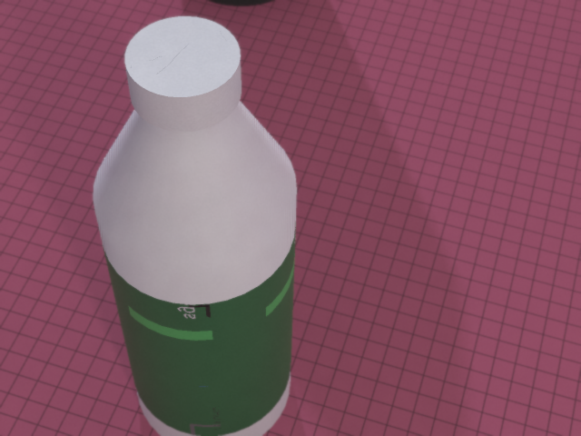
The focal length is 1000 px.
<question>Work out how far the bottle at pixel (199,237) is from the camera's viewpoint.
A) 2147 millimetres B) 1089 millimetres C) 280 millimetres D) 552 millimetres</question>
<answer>C</answer>
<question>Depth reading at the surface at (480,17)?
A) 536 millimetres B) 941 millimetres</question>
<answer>A</answer>
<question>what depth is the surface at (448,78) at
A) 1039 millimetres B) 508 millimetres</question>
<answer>B</answer>
